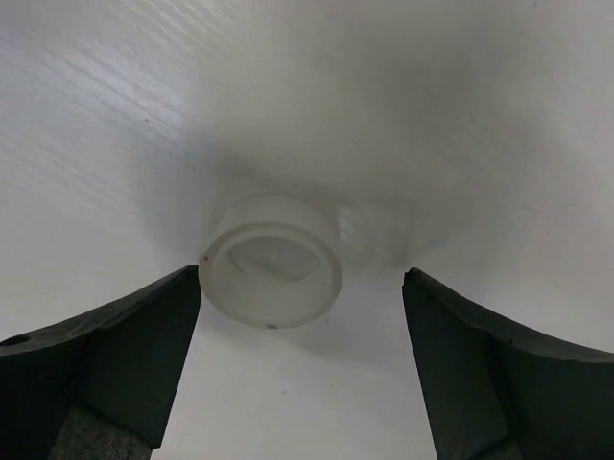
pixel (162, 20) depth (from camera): 0.101 m
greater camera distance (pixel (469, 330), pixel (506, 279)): pixel (506, 279)
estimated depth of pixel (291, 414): 0.216 m
